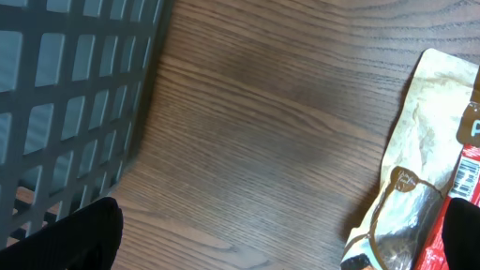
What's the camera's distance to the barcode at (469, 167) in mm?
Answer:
226
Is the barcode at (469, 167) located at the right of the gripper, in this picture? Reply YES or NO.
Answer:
YES.
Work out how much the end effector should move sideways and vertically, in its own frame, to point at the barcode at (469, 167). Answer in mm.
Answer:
right 144; down 67
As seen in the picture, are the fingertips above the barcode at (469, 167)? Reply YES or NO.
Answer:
NO.
